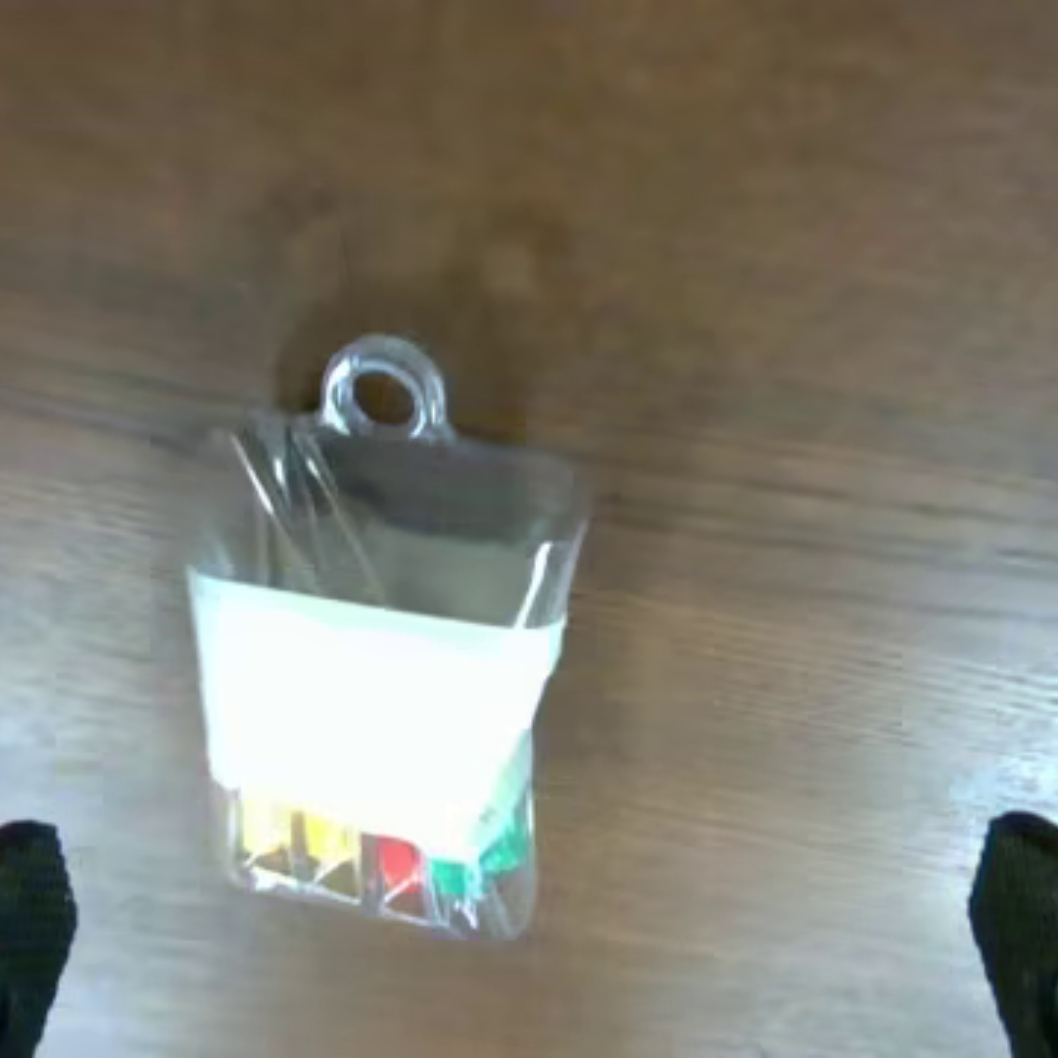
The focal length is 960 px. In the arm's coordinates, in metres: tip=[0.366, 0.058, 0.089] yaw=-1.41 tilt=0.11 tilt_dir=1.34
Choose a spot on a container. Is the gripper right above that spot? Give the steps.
Container: at (386, 539)
Going straight down, the gripper lands at: (570, 545)
Error right in the image ≈ -0.036 m
Error up in the image ≈ -0.006 m
Image right, in the arm's axes = (cos(yaw), sin(yaw)) = (cos(-1.41), sin(-1.41)) = (0.160, -0.987)
Image up, in the arm's axes = (-sin(yaw), cos(yaw)) = (0.987, 0.160)
Move = error right * image right + error up * image up = -0.036 * (0.160, -0.987) + (-0.006) * (0.987, 0.160) = (-0.012, 0.035) m
Goal = tip + move = (0.366, 0.058) + (-0.012, 0.035) = (0.354, 0.093) m
Distance to move = sqrt((-0.012)^2 + 0.035^2) = 0.037 m
Lined up (within 0.02 m)? 0.037 >= 0.02, so no
